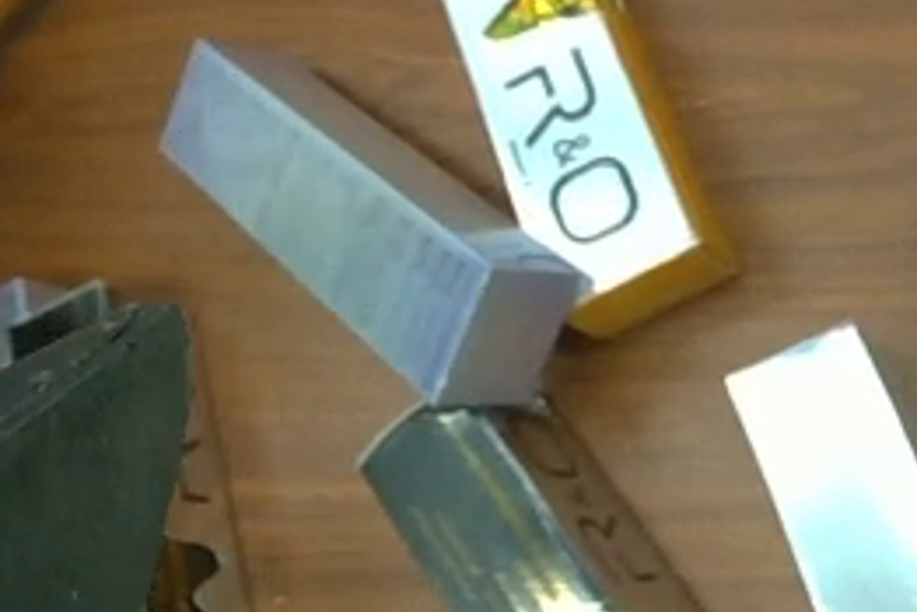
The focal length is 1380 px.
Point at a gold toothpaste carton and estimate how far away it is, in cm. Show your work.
Location: (603, 187)
Edges: (472, 87), (630, 19)
Apparent size = √((630 - 472)² + (87 - 19)²) = 172 px
Real size ≈ 5.3 cm
Distance = focal length · real size / apparent size = 1380 · 5.3 / 172 = 42.5 cm
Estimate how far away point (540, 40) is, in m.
0.426
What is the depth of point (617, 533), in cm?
39.3
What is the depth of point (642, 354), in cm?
42.4
